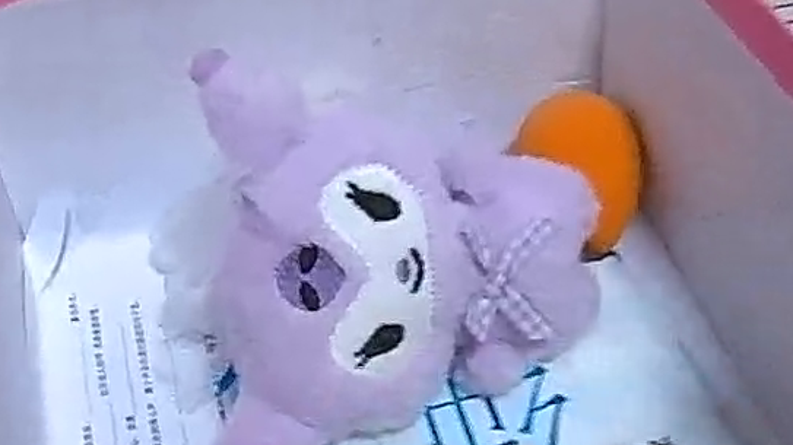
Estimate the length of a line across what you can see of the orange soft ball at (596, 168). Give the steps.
True size ≈ 4.4 cm
Endpoints: (546, 99), (632, 216)
Size in pixels = √((632 - 546)² + (216 - 99)²) = 145 px
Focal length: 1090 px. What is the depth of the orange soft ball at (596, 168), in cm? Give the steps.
Distance from the camera = focal length · true size / size in pixels = 1090 · 4.4 / 145 = 33.1 cm
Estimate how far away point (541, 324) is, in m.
0.266
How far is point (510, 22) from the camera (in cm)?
32.2
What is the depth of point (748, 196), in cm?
26.5
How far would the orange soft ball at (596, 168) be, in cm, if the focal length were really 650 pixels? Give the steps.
Distance from the camera = focal length · true size / size in pixels = 650 · 4.4 / 145 = 19.7 cm
